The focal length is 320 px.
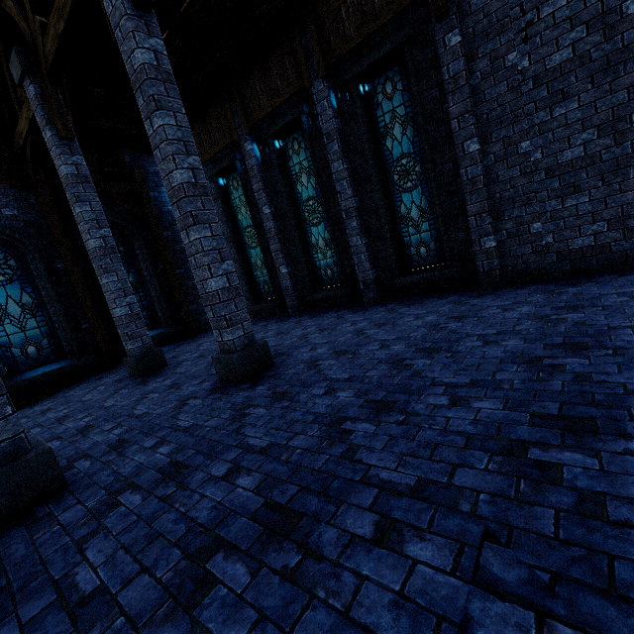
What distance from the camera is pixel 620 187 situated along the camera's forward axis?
5.30m

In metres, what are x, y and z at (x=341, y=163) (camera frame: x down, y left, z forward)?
(-3.91, -0.62, 8.09)

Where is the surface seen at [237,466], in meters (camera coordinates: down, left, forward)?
(1.34, 0.72, 2.85)

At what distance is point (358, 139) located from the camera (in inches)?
312

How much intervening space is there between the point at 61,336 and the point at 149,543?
9780 millimetres

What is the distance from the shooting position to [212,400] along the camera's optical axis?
15.4 ft

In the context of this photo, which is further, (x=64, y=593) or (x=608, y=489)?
(x=64, y=593)

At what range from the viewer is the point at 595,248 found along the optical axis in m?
5.71

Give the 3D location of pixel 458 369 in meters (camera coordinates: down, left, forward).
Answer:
(0.58, -1.58, 3.55)

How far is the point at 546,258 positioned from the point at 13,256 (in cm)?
1362

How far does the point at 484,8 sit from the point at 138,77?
6.03m

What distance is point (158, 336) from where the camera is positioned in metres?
11.3

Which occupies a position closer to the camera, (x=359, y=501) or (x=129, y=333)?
(x=359, y=501)

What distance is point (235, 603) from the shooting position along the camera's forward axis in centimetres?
163

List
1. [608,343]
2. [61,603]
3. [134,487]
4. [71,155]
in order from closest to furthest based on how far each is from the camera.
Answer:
[61,603], [134,487], [608,343], [71,155]

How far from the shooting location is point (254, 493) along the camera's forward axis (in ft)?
7.95

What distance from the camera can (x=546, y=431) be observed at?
2.23m

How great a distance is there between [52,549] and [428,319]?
18.4ft

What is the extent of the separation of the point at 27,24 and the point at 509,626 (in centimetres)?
1119

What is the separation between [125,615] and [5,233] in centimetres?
1086

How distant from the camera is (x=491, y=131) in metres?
6.11

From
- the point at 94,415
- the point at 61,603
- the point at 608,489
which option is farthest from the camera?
the point at 94,415

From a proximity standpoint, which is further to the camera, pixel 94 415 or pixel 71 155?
pixel 71 155
